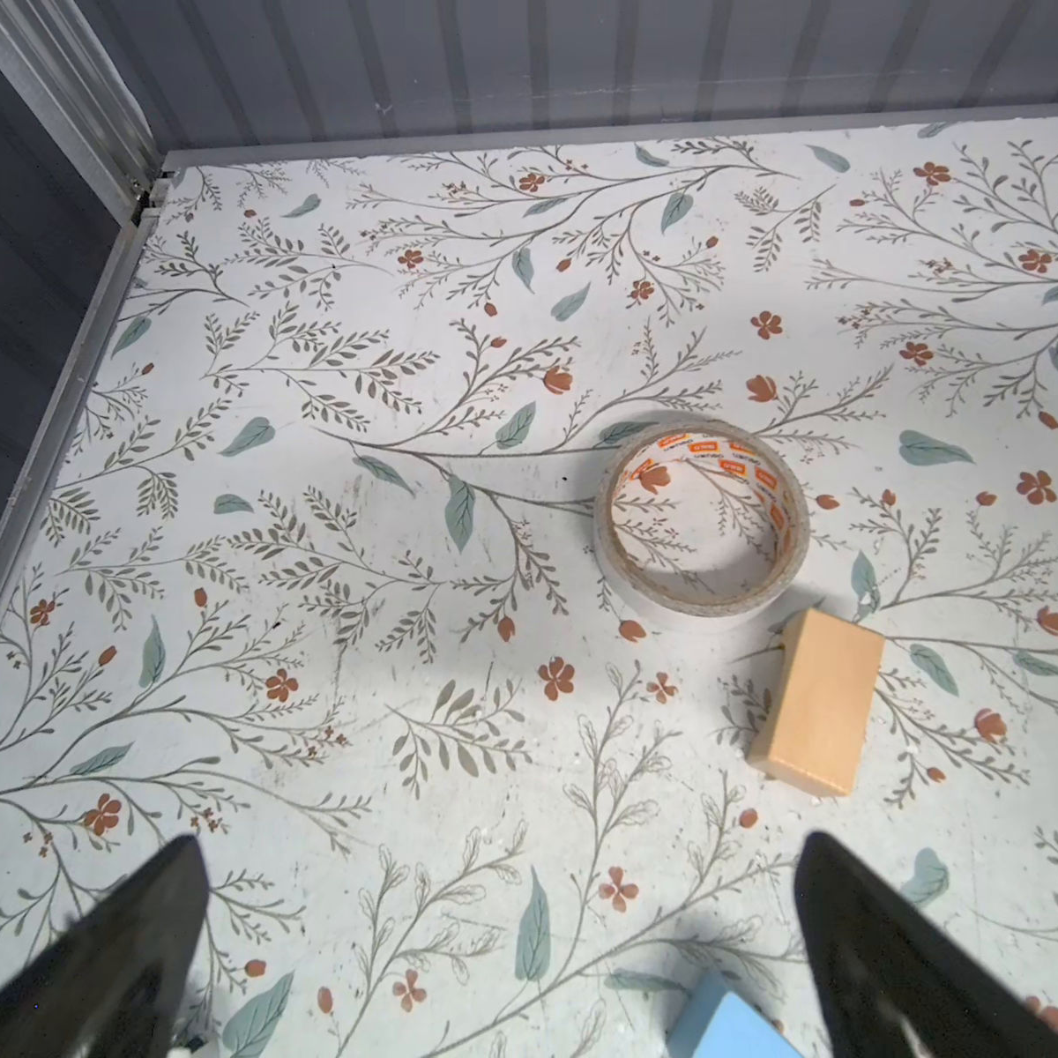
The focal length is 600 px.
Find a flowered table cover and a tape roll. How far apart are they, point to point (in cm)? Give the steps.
Flowered table cover: at (324, 663), depth ≈ 28.0 cm
Tape roll: at (701, 516), depth ≈ 28.7 cm
Offset in the image plane ≈ 19.1 cm
Depth offset = 28.7 - 28.0 = 0.7 cm
Straight-line distance = √(offset in the image plane² + depth offset²) = √(19.1² + 0.7²) = 19.1 cm
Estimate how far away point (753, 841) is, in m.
0.234
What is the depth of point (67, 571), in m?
0.314
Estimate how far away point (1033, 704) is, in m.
0.241
